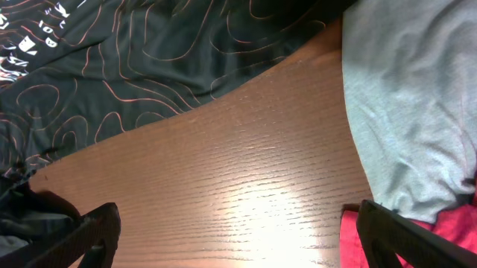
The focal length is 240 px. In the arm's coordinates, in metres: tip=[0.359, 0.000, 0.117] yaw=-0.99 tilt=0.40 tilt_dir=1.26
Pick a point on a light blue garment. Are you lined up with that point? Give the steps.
Light blue garment: at (410, 37)
Spot straight below the gripper: (273, 156)
Error right in the image ≈ 0.098 m
Error up in the image ≈ 0.096 m
Image right, in the arm's axes = (cos(yaw), sin(yaw)) = (cos(-0.99), sin(-0.99)) = (0.549, -0.836)
Image up, in the arm's axes = (-sin(yaw), cos(yaw)) = (0.836, 0.549)
Move = error right * image right + error up * image up = 0.098 * (0.549, -0.836) + 0.096 * (0.836, 0.549) = (0.134, -0.029) m
Target = tip + move = (0.359, 0.000) + (0.134, -0.029) = (0.493, -0.029) m
Distance to move = sqrt(0.134^2 + (-0.029)^2) = 0.137 m
Lined up (within 0.02 m)? 0.137 >= 0.02, so no
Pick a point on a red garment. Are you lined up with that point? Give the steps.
Red garment: at (455, 227)
Spot straight below the gripper: (273, 156)
Error right in the image ≈ 0.135 m
Error up in the image ≈ -0.042 m
Image right, in the arm's axes = (cos(yaw), sin(yaw)) = (cos(-0.99), sin(-0.99)) = (0.549, -0.836)
Image up, in the arm's axes = (-sin(yaw), cos(yaw)) = (0.836, 0.549)
Move = error right * image right + error up * image up = 0.135 * (0.549, -0.836) + (-0.042) * (0.836, 0.549) = (0.039, -0.136) m
Target = tip + move = (0.359, 0.000) + (0.039, -0.136) = (0.398, -0.136) m
Distance to move = sqrt(0.039^2 + (-0.136)^2) = 0.141 m
Lined up (within 0.02 m)? 0.141 >= 0.02, so no
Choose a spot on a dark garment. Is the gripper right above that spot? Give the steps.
Dark garment: at (113, 63)
Spot straight below the gripper: (273, 156)
Error right in the image ≈ -0.165 m
Error up in the image ≈ 0.087 m
Image right, in the arm's axes = (cos(yaw), sin(yaw)) = (cos(-0.99), sin(-0.99)) = (0.549, -0.836)
Image up, in the arm's axes = (-sin(yaw), cos(yaw)) = (0.836, 0.549)
Move = error right * image right + error up * image up = -0.165 * (0.549, -0.836) + 0.087 * (0.836, 0.549) = (-0.018, 0.186) m
Target = tip + move = (0.359, 0.000) + (-0.018, 0.186) = (0.341, 0.186) m
Distance to move = sqrt((-0.018)^2 + 0.186^2) = 0.187 m
Lined up (within 0.02 m)? 0.187 >= 0.02, so no
